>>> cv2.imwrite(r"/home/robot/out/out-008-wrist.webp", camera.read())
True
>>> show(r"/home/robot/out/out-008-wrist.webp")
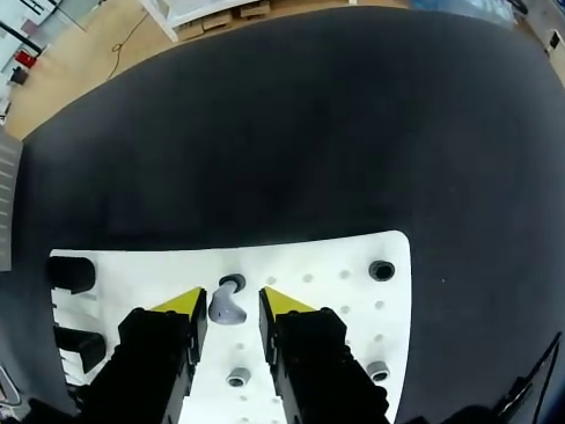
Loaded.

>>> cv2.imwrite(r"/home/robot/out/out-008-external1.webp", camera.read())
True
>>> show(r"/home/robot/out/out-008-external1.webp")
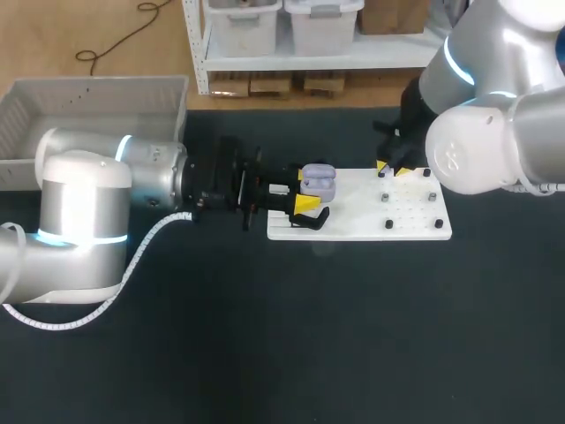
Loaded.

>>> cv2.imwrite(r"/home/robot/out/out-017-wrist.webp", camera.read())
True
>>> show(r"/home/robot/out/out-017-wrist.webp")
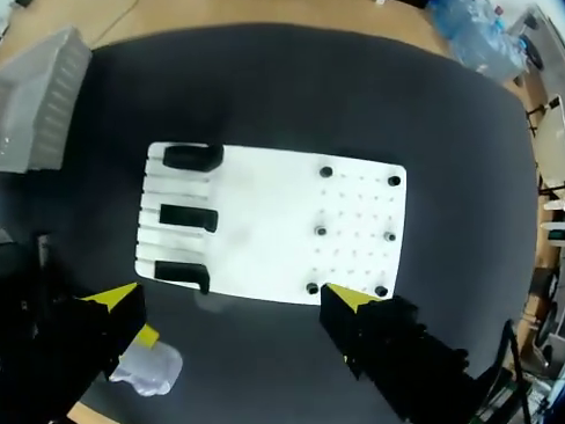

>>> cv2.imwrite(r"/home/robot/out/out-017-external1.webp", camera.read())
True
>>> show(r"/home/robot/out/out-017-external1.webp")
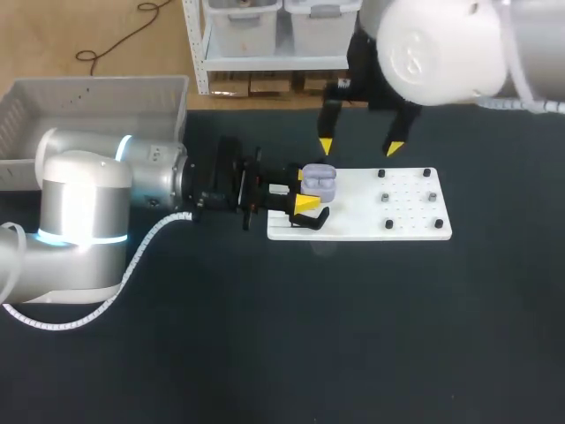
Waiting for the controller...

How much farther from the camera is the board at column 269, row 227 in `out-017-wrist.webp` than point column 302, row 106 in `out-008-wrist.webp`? 9.9cm
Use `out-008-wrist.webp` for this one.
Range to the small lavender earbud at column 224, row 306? 9.8cm
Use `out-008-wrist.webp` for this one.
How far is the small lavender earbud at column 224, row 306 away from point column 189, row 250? 5.5cm
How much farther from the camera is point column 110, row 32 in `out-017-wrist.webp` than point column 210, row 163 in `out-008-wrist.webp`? 83.8cm
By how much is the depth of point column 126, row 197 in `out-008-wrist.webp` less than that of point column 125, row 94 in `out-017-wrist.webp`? 9.3cm
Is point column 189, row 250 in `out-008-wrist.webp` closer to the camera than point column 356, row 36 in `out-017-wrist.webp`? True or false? true
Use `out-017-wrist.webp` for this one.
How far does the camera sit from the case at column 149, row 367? 9.6cm
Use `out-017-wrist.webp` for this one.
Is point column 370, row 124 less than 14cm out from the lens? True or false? false
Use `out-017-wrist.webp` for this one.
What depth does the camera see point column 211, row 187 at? 24.7cm
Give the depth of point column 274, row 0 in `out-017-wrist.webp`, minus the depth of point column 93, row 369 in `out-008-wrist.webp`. 90.1cm
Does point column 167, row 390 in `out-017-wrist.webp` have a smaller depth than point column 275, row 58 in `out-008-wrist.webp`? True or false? true
